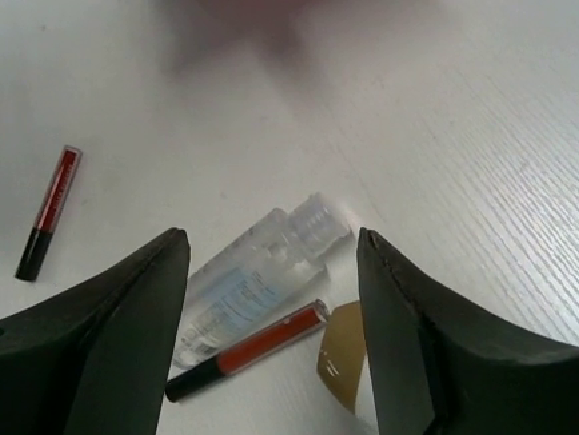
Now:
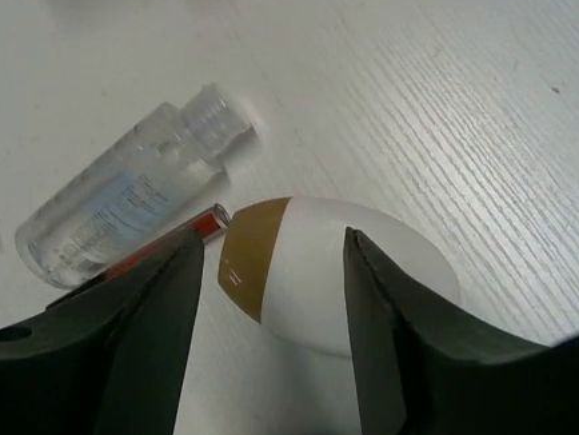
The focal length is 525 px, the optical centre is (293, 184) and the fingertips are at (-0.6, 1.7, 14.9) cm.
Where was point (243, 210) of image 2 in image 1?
[341, 306]
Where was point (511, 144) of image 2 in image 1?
out of view
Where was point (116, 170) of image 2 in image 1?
[233, 265]
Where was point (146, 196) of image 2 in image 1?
[256, 290]
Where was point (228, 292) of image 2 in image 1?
[326, 383]
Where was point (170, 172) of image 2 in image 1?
[278, 270]
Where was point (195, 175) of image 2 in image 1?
[299, 273]
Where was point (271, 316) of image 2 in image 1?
[364, 408]
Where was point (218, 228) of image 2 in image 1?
[317, 322]
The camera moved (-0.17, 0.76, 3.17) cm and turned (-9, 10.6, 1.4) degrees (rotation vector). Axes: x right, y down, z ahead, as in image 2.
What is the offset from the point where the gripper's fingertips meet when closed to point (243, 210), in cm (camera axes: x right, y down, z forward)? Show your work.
Match in image 1: (341, 306)
Lens distortion: small, but the parallax is too slight for a reliable depth
Depth by eye ~ 23.2 cm
Right of the camera = (x - centre x) * depth / focal length = (243 - 293) * 23.2 / 525 = -2.2 cm
Down from the camera = (y - centre y) * depth / focal length = (210 - 184) * 23.2 / 525 = 1.1 cm
From the fingertips = (right, down, depth) - fingertips = (-2.2, 1.1, 23.2) - (-0.6, 1.7, 14.9) = (-1.6, -0.6, 8.3) cm
Between the fingers? no
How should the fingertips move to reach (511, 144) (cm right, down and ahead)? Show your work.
Match in image 1: out of view, so can't triangulate
Depth by eye ~ 22.0 cm
Right of the camera = (x - centre x) * depth / focal length = (511 - 293) * 22.0 / 525 = 9.1 cm
Down from the camera = (y - centre y) * depth / focal length = (144 - 184) * 22.0 / 525 = -1.7 cm
From the fingertips = (right, down, depth) - fingertips = (9.1, -1.7, 22.0) - (-0.6, 1.7, 14.9) = (9.7, -3.4, 7.1) cm
Between the fingers? no
